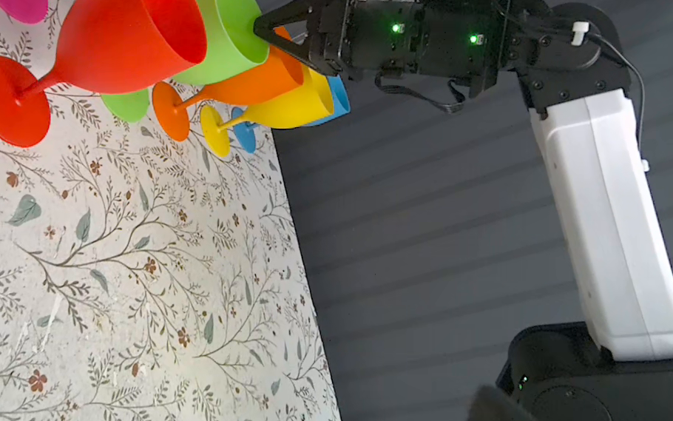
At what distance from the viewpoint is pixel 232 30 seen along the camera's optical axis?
1.457ft

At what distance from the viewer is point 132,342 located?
0.43 metres

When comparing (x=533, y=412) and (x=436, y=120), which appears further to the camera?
(x=436, y=120)

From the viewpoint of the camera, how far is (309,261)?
0.95m

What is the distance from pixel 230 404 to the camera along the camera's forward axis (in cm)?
54.8

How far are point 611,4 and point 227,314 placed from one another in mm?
729

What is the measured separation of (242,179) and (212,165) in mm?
81

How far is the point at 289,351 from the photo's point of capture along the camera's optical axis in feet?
2.37

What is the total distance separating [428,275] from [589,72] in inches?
20.72

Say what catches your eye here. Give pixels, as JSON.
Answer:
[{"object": "green wine glass", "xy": [230, 27]}]

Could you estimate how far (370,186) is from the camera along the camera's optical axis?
0.93 meters

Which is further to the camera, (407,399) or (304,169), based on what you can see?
(304,169)

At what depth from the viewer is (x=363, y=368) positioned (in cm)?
90.2

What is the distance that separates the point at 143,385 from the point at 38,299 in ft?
0.42

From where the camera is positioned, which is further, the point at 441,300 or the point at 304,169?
the point at 304,169

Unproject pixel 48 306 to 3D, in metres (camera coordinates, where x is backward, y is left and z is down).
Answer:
(-0.347, 0.215, 0.069)

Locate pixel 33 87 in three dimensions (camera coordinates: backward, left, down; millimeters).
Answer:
(-349, 241, -89)

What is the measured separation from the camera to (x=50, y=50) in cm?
40.9
